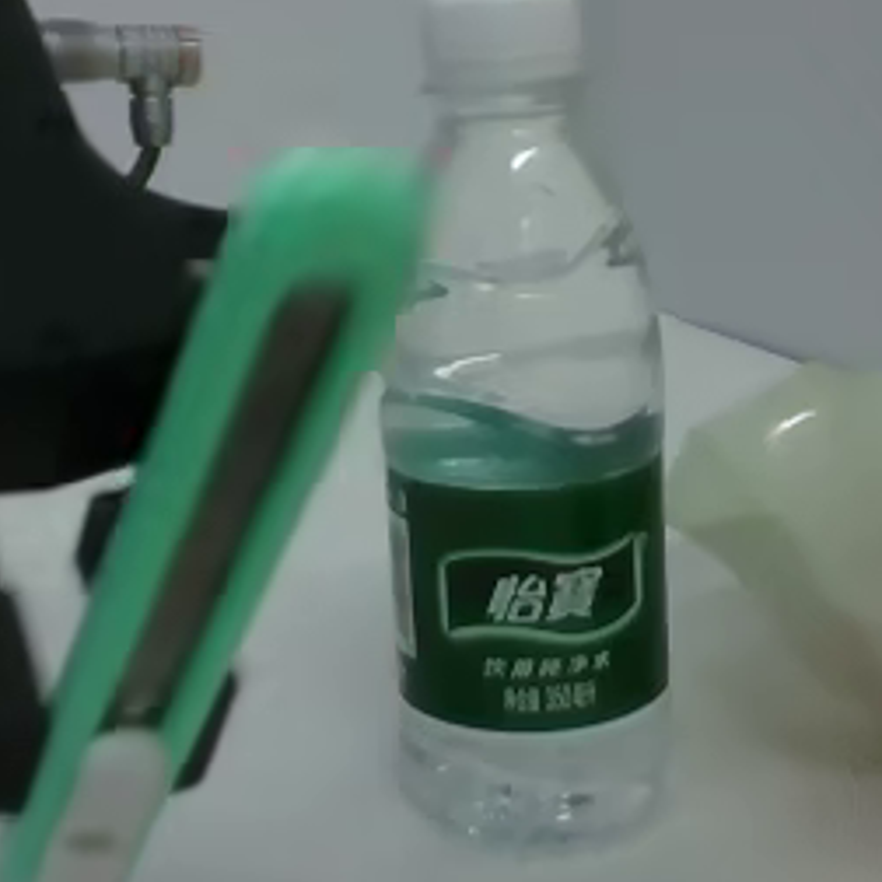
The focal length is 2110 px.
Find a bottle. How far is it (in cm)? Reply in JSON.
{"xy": [523, 418], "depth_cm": 42.3}
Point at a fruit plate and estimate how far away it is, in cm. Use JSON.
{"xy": [817, 481], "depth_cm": 57.2}
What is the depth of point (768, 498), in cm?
55.9
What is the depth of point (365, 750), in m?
0.502
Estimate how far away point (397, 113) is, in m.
0.898
